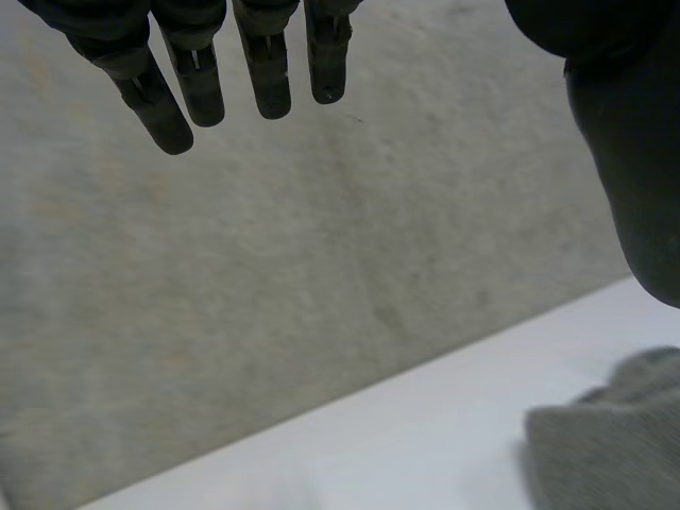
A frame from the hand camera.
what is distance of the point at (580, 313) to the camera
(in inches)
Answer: 28.8 inches
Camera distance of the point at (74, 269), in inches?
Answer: 22.6 inches
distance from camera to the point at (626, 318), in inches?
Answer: 26.0 inches
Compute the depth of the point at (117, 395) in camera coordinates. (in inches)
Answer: 23.5 inches
